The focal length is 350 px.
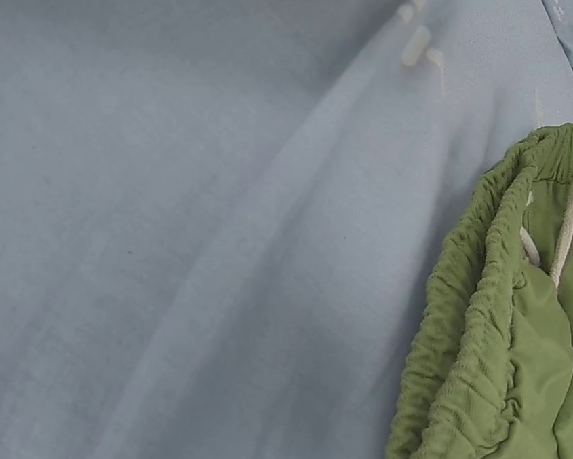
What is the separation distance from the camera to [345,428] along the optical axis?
92mm

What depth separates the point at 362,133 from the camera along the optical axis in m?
0.112

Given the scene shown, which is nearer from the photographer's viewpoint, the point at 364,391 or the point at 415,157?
the point at 364,391

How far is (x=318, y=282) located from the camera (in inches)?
3.77

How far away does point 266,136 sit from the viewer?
0.092 meters

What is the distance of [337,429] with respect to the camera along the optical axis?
90 mm

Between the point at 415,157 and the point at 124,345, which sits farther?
the point at 415,157

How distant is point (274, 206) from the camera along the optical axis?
0.296ft

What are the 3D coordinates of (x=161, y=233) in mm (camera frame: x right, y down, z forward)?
(-26, 0, 74)

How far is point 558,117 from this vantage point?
1.059 feet

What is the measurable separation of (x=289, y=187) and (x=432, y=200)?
69mm

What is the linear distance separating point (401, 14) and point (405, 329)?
129 millimetres

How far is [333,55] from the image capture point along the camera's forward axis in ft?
0.358

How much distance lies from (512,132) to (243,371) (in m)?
0.227

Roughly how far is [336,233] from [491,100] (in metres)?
0.163

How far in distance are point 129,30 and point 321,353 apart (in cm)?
9.1

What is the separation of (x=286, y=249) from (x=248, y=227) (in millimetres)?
12

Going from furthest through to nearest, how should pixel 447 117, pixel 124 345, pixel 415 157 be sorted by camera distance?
pixel 447 117 → pixel 415 157 → pixel 124 345

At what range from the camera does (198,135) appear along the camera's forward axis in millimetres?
82

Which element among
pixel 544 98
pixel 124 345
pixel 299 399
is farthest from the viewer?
pixel 544 98

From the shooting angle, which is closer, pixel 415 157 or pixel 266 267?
pixel 266 267

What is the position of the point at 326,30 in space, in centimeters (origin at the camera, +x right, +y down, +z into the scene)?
(0.9, -6.4, 10.9)

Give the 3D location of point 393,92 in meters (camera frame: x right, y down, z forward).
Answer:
(0.037, -0.052, 0.125)
